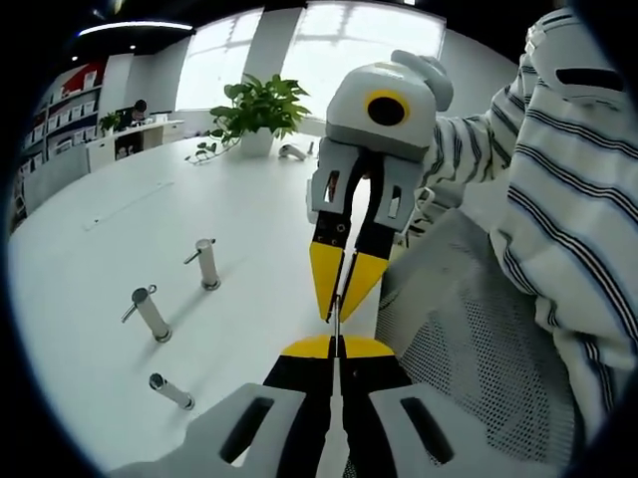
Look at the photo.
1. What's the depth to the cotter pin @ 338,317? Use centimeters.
about 12.5 centimeters
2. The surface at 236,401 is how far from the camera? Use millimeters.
about 46 millimeters
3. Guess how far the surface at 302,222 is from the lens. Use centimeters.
about 42.2 centimeters
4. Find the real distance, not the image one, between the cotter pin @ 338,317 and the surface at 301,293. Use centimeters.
about 15.3 centimeters
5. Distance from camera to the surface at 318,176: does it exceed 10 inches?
no
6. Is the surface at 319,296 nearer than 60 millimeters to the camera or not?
no
